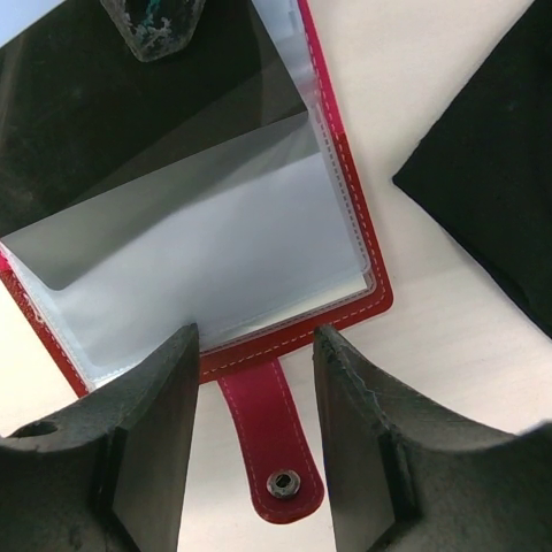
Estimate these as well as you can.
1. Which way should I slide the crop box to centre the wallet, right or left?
Left
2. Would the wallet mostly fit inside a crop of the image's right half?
No
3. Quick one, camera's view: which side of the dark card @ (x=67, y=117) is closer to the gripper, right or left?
Right
